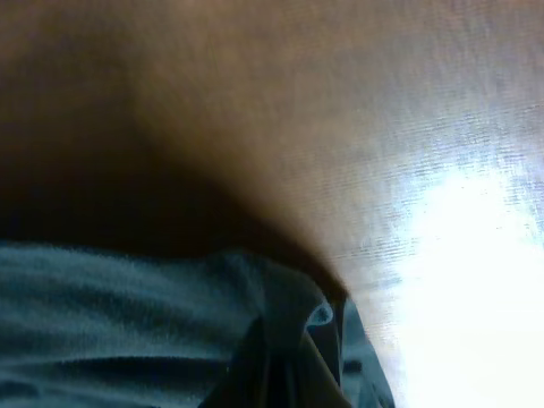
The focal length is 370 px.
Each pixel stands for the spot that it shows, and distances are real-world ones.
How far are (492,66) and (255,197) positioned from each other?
111 mm

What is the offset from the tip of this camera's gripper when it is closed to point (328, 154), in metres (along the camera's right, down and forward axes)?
(0.024, -0.056, 0.067)

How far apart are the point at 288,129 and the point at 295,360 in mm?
107

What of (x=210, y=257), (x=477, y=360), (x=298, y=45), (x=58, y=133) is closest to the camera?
(x=298, y=45)

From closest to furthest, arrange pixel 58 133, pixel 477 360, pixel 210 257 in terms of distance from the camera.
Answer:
1. pixel 58 133
2. pixel 210 257
3. pixel 477 360

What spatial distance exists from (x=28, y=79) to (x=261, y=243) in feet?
0.407

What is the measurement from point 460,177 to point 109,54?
0.518 feet

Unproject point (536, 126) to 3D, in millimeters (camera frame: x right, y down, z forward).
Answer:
(111, -32, 151)

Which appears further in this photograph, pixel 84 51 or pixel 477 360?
pixel 477 360

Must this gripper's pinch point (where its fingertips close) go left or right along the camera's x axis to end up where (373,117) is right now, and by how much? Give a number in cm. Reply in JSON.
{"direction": "right", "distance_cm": 4.2}

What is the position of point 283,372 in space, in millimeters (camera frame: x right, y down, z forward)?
(2, 31, 68)

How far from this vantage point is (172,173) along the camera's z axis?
0.558 ft

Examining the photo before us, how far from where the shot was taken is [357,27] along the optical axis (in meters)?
0.137

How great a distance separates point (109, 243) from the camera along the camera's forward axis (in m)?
0.190

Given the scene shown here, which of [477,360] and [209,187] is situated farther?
[477,360]

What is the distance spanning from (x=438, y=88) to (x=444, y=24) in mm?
24

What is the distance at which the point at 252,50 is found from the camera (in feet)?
0.468

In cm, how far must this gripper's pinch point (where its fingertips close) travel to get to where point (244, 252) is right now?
9.3

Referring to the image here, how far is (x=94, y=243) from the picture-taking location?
190 mm

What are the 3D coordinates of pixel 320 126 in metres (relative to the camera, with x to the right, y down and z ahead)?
(0.020, -0.033, 0.156)

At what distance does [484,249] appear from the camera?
0.182m

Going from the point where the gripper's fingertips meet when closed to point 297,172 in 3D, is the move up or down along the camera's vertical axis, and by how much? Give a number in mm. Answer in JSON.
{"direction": "up", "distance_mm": 49}

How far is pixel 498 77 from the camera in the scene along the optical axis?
0.143 meters

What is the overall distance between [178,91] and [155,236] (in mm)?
75

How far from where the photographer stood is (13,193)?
0.179 metres

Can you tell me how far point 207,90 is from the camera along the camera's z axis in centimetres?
15.1
